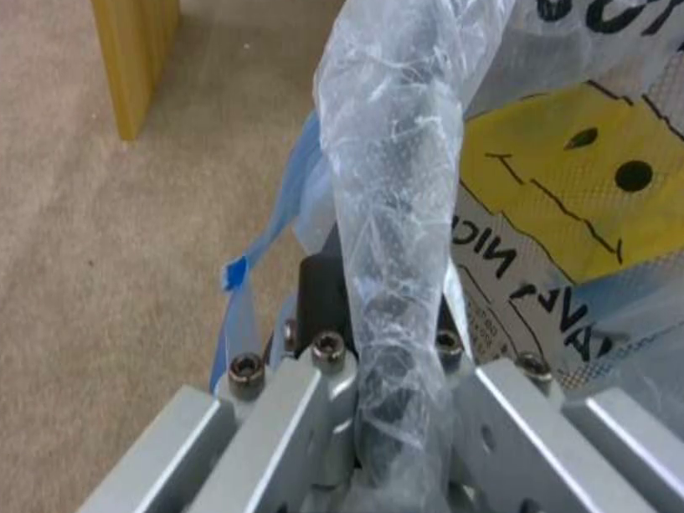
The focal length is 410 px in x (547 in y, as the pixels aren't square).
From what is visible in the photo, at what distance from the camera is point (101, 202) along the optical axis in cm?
58.5

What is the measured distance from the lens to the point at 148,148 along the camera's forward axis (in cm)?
66.3

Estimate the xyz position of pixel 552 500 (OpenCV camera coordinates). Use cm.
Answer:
(3.5, 3.1, 7.0)

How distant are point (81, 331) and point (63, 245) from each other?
11.9cm

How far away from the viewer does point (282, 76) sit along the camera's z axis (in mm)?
834

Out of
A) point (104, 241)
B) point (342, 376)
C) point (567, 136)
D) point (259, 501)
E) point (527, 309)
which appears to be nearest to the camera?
point (259, 501)

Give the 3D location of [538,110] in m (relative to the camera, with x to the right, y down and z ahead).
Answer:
(0.086, -0.048, 0.183)

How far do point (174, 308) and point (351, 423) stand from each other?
0.465m

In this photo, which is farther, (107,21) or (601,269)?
(107,21)

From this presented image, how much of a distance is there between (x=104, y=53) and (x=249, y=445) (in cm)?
65.2

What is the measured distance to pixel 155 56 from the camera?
0.750m

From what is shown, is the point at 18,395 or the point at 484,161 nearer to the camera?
the point at 484,161

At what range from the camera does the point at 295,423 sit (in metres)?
0.078

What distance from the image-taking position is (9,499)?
1.222 ft

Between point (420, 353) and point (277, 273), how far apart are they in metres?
0.479

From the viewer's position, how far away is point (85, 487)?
38.9 cm

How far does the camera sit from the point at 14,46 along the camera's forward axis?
0.771 m

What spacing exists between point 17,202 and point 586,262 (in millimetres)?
689

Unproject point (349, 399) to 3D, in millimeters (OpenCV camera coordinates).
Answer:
(2, 25, 96)

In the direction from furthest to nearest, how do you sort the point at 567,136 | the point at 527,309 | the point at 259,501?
1. the point at 527,309
2. the point at 567,136
3. the point at 259,501

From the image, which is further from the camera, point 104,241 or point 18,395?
point 104,241

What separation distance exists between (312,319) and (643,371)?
0.193 metres

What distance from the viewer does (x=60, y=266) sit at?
0.517 metres
